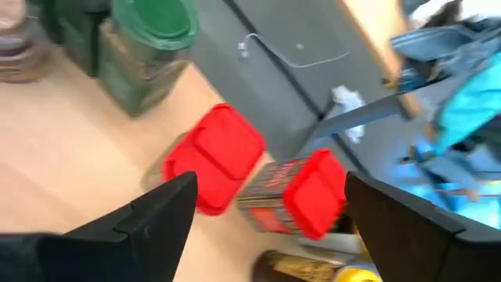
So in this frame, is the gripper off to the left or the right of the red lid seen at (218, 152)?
Right

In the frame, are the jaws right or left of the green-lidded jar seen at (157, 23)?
Right

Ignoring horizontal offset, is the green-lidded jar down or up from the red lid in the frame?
Up

